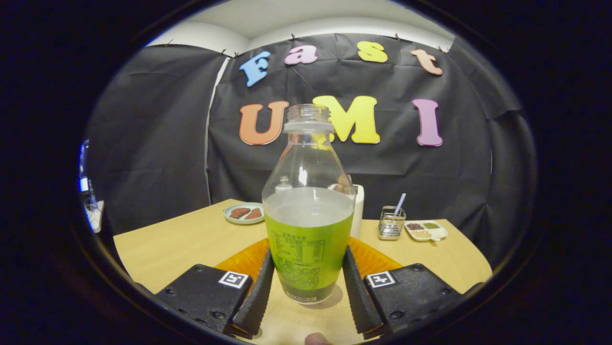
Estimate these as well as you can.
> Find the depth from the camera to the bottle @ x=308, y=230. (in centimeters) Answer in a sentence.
That's 8.9 cm.
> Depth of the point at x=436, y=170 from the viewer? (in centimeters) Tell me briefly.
52.2 cm or so.
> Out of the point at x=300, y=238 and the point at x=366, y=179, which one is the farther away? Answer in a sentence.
I'd go with the point at x=366, y=179.
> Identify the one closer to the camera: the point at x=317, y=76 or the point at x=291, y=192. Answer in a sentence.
That would be the point at x=291, y=192.
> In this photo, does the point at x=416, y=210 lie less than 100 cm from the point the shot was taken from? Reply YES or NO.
YES
